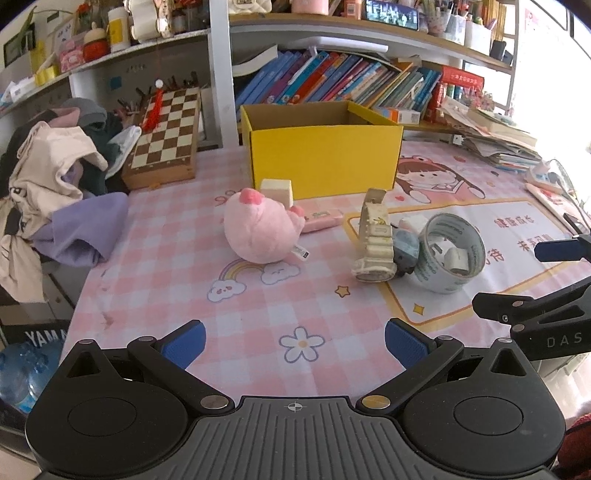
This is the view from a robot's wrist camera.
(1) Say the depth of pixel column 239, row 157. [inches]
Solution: 22.1 inches
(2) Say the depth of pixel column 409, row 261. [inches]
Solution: 10.2 inches
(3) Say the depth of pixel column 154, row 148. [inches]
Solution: 18.3 inches
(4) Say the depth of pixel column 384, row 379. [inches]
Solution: 8.3 inches
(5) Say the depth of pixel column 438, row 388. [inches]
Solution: 2.4 inches
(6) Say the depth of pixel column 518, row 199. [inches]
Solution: 18.4 inches
